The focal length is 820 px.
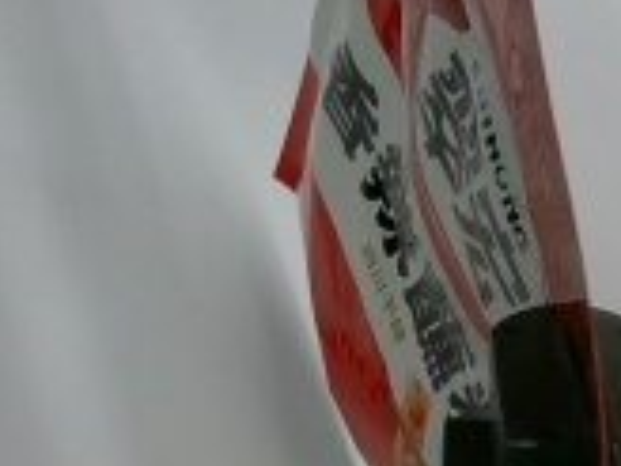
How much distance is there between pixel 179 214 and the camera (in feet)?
1.152

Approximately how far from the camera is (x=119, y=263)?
0.342m

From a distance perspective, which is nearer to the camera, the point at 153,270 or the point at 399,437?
the point at 399,437

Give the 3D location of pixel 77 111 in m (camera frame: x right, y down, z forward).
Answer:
(-0.089, -0.047, 0.362)

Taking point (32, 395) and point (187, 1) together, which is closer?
point (32, 395)

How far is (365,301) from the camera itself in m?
0.205

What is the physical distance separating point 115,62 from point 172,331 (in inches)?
4.61

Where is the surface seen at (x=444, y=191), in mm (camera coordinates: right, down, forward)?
(25, -8, 150)

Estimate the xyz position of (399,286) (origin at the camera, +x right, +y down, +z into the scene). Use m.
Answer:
(0.020, 0.012, 0.182)

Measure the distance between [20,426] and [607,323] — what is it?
0.844 feet

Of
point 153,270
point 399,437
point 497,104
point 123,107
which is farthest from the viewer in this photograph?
point 123,107

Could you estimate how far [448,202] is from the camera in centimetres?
14.8

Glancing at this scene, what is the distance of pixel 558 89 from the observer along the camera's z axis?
391mm

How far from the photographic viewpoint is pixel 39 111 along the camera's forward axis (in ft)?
1.182

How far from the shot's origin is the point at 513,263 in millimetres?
118

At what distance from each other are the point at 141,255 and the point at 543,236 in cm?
26.0

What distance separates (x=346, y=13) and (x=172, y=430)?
0.189 meters

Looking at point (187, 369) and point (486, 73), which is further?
point (187, 369)

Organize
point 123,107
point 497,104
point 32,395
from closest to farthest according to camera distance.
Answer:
point 497,104
point 32,395
point 123,107

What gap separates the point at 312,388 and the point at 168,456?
2.31 inches

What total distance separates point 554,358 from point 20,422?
26.2 cm

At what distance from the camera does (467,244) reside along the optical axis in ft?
0.464

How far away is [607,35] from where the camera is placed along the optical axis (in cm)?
40.6
